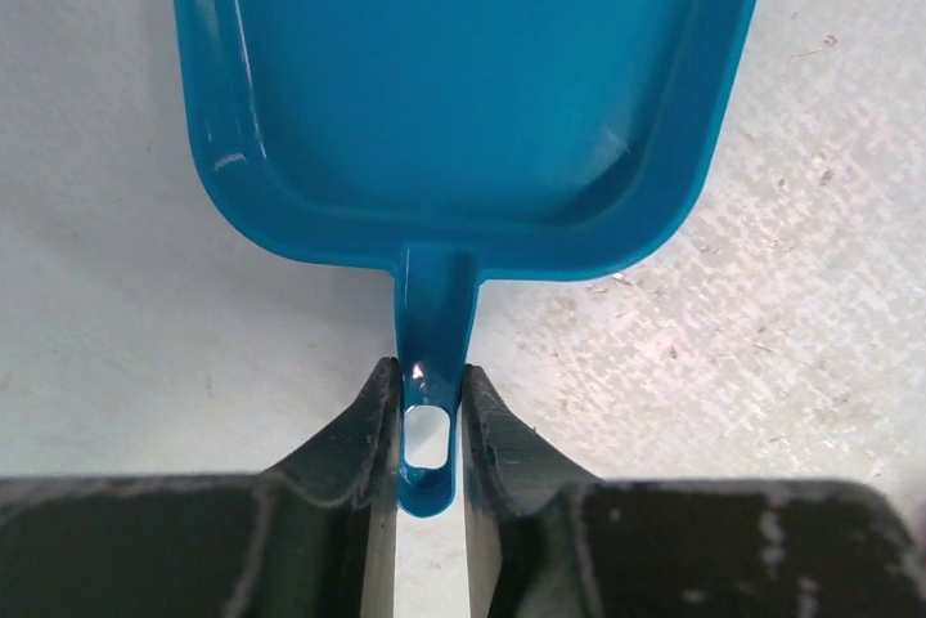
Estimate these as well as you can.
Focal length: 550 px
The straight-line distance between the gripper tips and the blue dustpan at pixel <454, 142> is 62 mm.
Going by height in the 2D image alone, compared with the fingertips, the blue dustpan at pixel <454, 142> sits higher.
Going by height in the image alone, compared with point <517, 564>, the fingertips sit higher.
